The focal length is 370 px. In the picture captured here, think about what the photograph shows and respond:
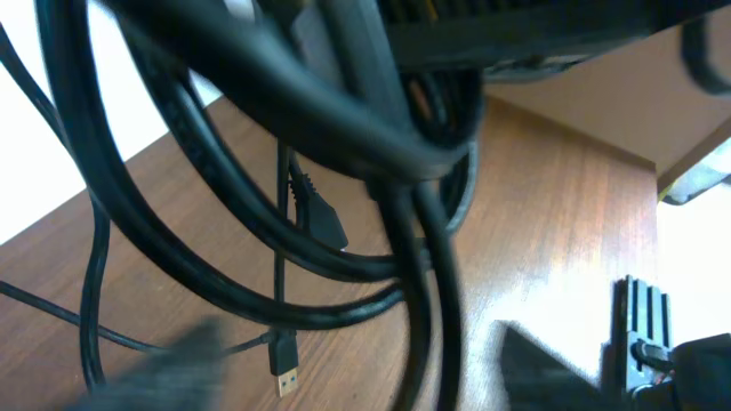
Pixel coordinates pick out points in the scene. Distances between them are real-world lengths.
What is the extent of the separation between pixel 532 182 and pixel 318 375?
1.622 ft

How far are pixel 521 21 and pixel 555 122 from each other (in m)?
0.815

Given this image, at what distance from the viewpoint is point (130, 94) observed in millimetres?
525

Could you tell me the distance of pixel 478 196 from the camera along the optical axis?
625 millimetres

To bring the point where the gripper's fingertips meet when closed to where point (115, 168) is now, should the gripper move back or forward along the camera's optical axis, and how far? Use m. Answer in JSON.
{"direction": "back", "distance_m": 0.023}

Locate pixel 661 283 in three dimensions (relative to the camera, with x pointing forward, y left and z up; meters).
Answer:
(0.566, -0.456, -0.120)

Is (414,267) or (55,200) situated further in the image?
(55,200)

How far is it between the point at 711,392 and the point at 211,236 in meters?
0.552

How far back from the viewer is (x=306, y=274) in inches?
19.26

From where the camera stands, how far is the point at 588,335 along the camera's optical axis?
49.4 centimetres

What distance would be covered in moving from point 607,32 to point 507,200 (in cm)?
57.7

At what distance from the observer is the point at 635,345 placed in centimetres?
46.4

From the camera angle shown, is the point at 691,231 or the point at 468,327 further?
the point at 691,231

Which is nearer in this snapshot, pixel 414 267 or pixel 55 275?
pixel 414 267

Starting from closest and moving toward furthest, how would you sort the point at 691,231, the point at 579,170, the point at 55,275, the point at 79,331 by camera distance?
the point at 79,331
the point at 55,275
the point at 579,170
the point at 691,231

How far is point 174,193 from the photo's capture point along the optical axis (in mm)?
539

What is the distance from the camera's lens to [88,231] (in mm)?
482

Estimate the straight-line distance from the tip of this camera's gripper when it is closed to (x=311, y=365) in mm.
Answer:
361

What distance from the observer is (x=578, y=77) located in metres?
0.728

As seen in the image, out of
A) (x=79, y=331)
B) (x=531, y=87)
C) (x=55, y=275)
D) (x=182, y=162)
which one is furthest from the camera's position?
(x=531, y=87)

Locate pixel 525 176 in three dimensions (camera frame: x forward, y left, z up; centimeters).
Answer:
(67.5, -29.1, 5.4)

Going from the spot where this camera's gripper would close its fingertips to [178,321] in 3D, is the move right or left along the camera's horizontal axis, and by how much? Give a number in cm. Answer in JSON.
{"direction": "left", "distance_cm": 21.7}

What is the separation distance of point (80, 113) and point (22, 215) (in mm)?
549

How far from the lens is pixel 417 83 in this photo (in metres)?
0.097

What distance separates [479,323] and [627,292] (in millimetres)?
231

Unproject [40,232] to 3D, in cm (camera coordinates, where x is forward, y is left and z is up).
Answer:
(47.2, 41.9, -3.4)

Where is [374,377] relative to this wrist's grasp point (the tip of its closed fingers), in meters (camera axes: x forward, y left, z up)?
(0.327, -0.010, -0.162)
